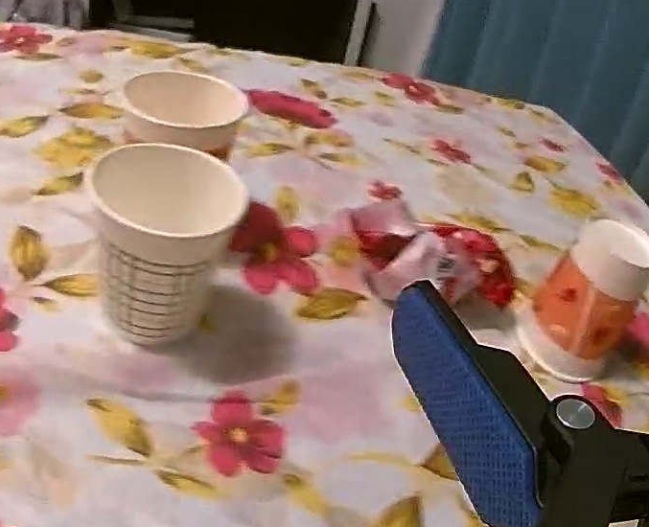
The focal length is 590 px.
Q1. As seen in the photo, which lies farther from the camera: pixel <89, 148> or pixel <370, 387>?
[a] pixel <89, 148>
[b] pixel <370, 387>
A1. [a]

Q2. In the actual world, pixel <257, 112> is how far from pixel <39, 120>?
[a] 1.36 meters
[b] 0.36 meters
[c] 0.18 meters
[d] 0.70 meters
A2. [c]

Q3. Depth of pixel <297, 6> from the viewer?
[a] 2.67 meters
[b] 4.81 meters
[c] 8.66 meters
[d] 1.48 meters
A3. [d]

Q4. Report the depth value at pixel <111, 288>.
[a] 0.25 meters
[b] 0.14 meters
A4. [a]

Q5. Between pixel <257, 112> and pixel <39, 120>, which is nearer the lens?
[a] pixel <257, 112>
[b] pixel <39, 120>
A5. [b]

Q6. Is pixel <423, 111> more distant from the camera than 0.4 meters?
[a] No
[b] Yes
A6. [b]

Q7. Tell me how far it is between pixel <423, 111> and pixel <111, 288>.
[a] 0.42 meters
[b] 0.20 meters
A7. [a]

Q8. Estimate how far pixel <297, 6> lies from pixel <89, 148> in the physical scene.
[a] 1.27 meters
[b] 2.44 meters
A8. [a]

